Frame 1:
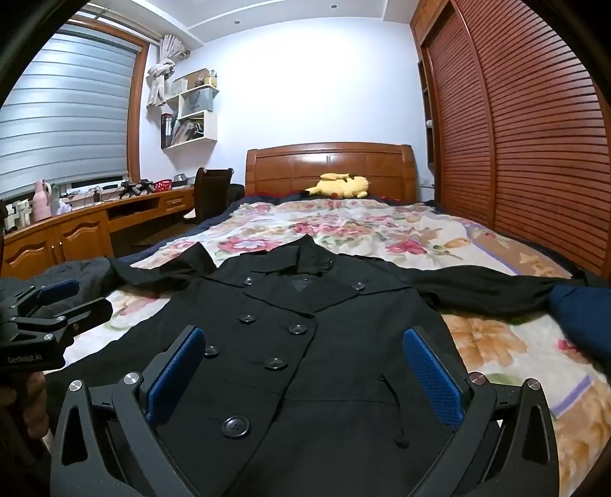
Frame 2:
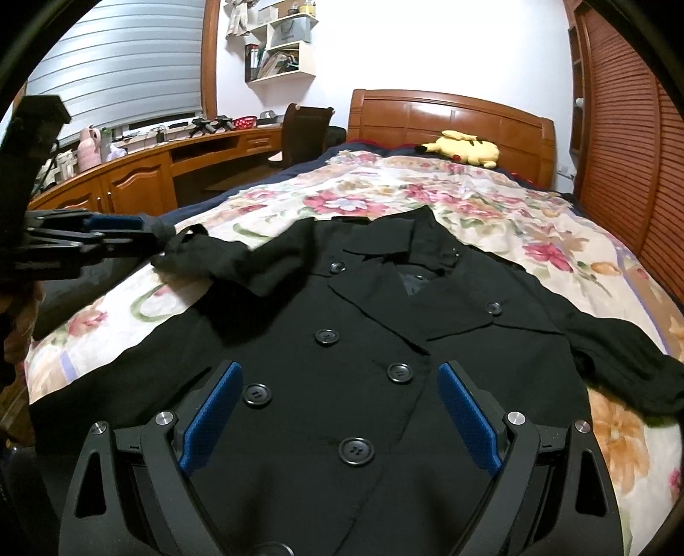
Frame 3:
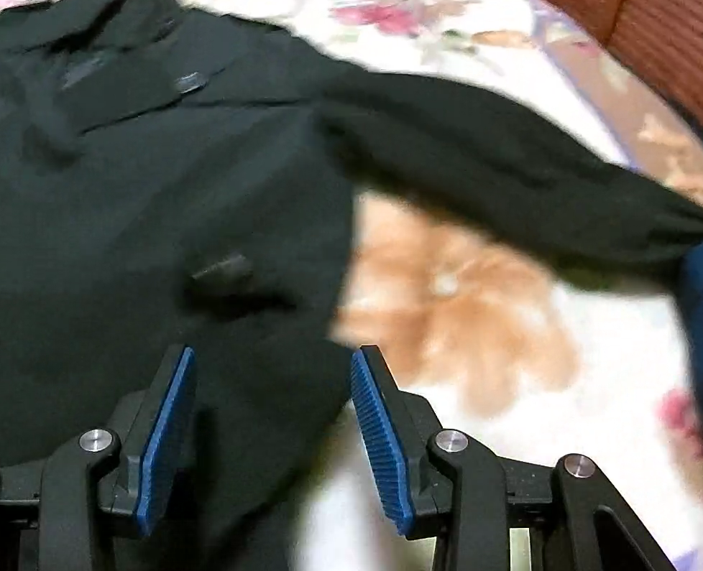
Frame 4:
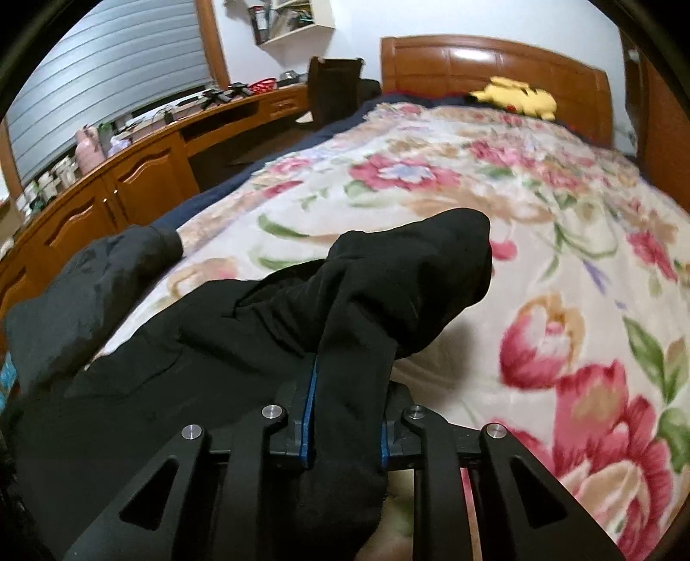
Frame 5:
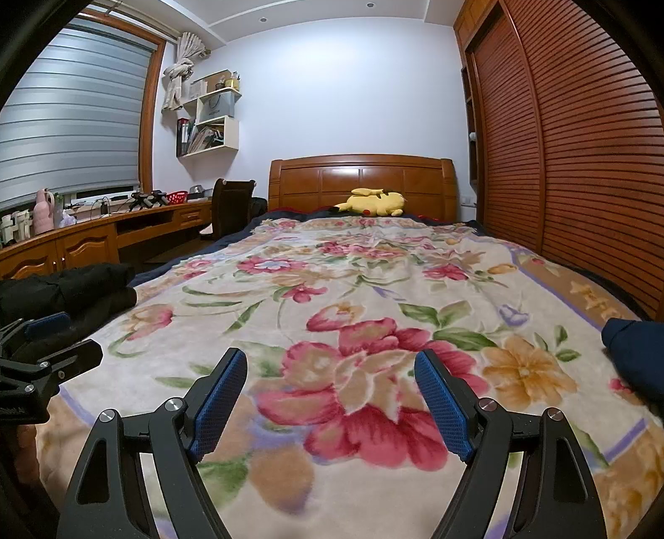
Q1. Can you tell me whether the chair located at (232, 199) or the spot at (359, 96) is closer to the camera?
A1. The chair located at (232, 199)

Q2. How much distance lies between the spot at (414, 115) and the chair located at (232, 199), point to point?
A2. 147.2 cm

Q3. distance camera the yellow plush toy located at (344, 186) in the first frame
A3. 168.1 cm

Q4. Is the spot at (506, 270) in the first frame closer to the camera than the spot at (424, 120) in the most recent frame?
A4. Yes

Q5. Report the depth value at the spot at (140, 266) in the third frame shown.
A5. 18.2 cm

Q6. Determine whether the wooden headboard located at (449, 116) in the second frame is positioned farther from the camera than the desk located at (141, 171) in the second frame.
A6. Yes

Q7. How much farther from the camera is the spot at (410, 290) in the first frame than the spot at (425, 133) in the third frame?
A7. 9.2 cm

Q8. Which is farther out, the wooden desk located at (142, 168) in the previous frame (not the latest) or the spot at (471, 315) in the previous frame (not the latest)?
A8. The wooden desk located at (142, 168) in the previous frame (not the latest)

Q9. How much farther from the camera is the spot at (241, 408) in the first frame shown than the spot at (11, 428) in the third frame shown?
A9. 4.9 cm

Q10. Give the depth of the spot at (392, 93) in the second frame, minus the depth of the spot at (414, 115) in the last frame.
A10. -31.7 cm

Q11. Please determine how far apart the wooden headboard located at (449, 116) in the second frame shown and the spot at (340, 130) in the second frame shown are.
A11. 73.4 cm

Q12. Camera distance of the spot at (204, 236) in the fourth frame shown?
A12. 37.0 cm

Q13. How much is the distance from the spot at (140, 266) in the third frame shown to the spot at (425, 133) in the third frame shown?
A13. 18.6 cm

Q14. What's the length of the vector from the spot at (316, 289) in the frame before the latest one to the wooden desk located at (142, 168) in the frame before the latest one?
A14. 110.1 cm

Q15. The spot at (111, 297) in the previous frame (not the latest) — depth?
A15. 23.0 cm

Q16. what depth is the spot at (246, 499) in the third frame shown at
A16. 12.9 cm

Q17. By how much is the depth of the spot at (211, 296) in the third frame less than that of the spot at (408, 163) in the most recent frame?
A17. 159.9 cm

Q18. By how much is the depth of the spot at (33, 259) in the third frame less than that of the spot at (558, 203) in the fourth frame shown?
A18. 14.2 cm

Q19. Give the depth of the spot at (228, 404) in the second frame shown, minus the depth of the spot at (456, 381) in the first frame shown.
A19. 2.7 cm

